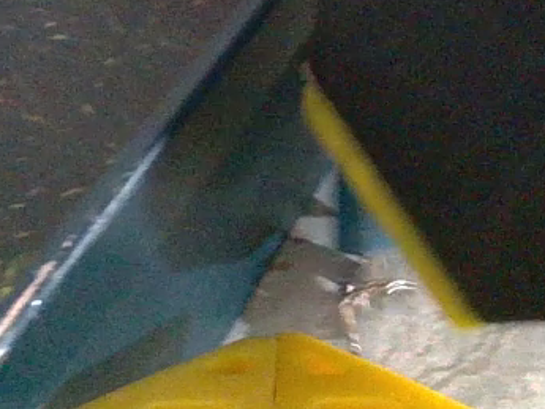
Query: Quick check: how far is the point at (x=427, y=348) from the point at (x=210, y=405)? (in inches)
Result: 2.6 inches
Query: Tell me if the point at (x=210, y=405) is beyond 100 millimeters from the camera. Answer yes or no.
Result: no
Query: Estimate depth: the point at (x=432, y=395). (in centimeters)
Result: 7.5 centimeters
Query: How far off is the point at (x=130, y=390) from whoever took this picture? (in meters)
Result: 0.075 meters
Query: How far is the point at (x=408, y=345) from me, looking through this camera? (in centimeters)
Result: 12.8 centimeters
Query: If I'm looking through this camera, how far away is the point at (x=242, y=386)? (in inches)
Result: 3.0 inches
